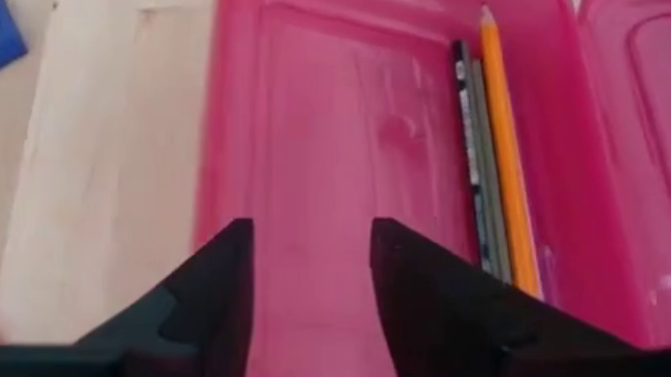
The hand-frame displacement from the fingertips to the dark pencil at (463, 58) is 0.073 meters right, 0.016 meters up and 0.118 meters forward.
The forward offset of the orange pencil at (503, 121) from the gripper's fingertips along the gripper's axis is 0.094 meters.
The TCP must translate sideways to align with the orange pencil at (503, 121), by 0.083 meters right.
